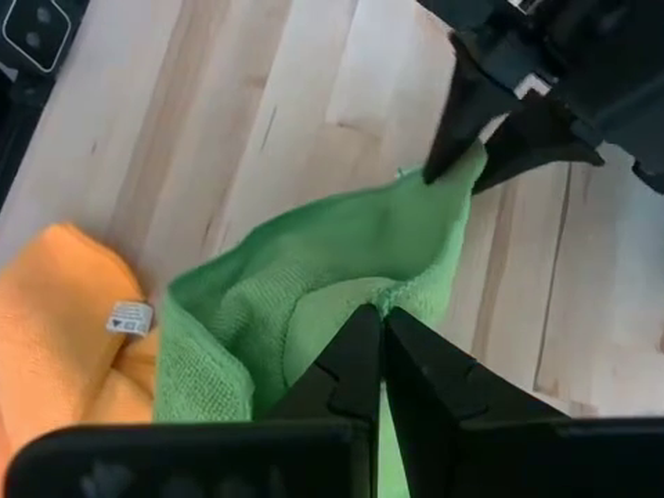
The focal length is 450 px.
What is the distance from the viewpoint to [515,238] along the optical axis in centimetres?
30.5

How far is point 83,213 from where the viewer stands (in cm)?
30.1

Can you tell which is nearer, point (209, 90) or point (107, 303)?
point (107, 303)

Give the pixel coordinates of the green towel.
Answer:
(371, 293)

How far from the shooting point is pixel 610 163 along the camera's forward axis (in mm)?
317

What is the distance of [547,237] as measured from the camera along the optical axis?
30.5 centimetres

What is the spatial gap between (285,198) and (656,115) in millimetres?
211

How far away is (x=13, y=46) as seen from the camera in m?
0.276

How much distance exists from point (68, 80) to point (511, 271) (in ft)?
1.095

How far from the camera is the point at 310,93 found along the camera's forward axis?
0.320m

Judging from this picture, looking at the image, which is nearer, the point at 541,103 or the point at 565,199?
the point at 541,103

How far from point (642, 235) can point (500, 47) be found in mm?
208

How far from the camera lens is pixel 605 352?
0.958 ft

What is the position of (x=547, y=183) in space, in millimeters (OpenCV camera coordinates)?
(152, -47, 313)

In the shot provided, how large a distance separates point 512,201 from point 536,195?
1.8 centimetres

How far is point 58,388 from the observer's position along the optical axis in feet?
0.821

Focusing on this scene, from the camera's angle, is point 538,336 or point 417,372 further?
point 538,336

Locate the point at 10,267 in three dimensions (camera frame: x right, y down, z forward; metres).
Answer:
(-0.196, 0.011, 0.279)
